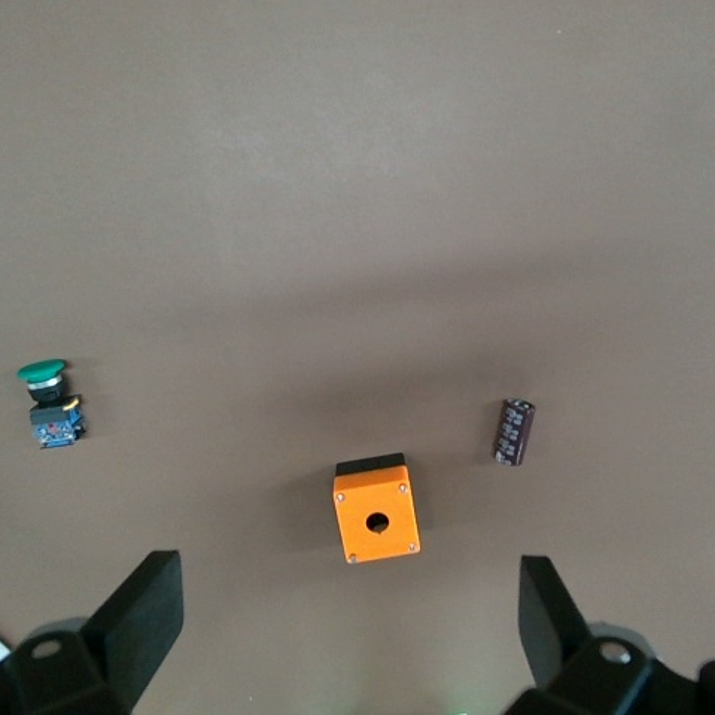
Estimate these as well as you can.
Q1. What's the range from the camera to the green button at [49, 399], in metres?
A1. It's about 0.531 metres away.

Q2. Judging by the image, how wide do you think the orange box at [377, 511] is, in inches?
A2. Somewhere near 2.9 inches.

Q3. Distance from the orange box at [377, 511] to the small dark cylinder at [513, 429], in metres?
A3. Approximately 0.155 metres.

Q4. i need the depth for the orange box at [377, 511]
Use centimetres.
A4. Roughly 54.2 centimetres.

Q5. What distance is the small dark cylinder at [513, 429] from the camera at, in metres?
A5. Close to 0.570 metres.

